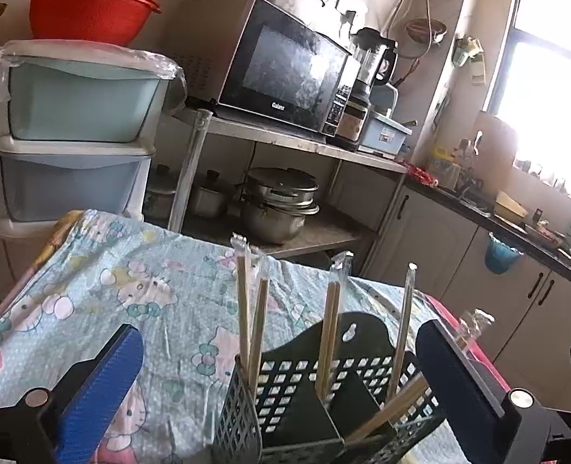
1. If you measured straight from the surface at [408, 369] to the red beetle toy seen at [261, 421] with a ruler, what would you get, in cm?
I can't tell, because I don't see any red beetle toy.
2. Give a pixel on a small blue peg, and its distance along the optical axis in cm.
I can't spot any small blue peg.
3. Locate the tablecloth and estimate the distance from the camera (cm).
[144, 305], 40.1 centimeters
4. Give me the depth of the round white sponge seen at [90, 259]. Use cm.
I'd need a view that shows the round white sponge, and this one doesn't.
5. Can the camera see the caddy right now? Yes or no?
Yes
